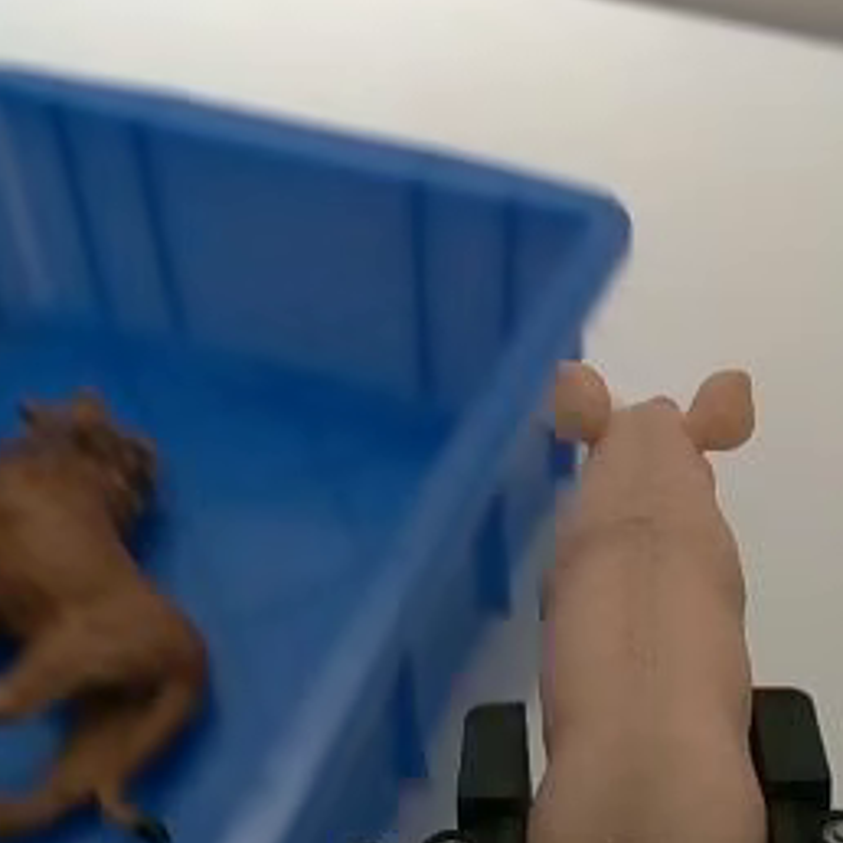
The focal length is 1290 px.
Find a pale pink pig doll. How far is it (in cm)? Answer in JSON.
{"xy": [648, 821], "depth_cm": 14.9}
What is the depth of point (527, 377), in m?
0.25
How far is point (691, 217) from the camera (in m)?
0.42
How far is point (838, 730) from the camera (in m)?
0.28
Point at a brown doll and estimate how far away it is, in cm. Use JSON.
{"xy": [37, 534], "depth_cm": 26.6}
